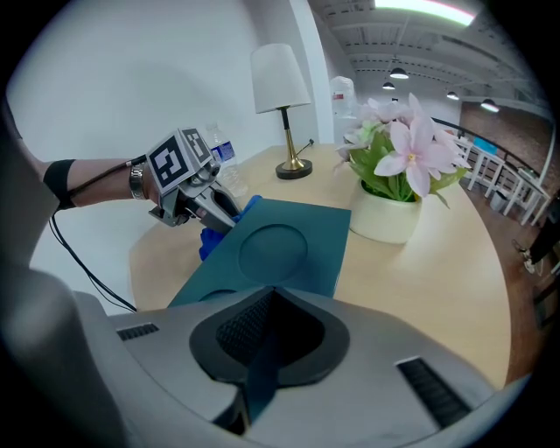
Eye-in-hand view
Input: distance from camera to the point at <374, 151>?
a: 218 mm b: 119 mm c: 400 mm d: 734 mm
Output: b
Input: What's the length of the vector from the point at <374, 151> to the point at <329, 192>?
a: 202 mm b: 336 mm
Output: a
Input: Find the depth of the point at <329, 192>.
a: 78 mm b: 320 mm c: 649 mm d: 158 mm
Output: b
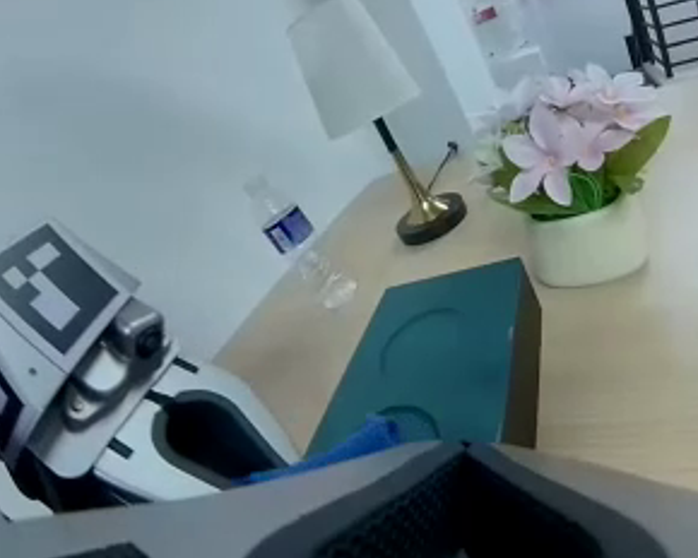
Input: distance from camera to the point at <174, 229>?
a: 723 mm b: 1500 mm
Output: a
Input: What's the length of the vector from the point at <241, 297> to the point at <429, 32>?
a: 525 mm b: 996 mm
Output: b
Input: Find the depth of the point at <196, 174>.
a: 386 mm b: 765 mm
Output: b
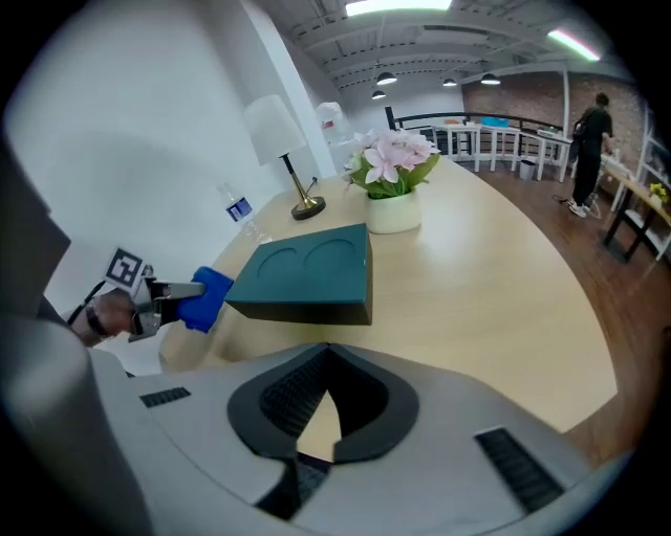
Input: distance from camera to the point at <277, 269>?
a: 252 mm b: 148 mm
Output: a
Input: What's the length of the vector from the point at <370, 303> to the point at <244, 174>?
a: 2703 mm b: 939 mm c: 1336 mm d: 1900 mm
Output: b
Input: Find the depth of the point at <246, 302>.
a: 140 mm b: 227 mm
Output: b
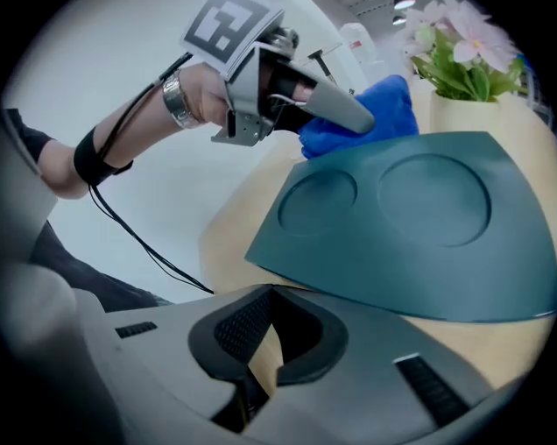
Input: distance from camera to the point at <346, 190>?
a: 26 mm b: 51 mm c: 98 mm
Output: c
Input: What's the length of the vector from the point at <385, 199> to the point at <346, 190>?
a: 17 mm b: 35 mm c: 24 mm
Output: b
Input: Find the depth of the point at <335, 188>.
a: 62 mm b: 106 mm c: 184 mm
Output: b
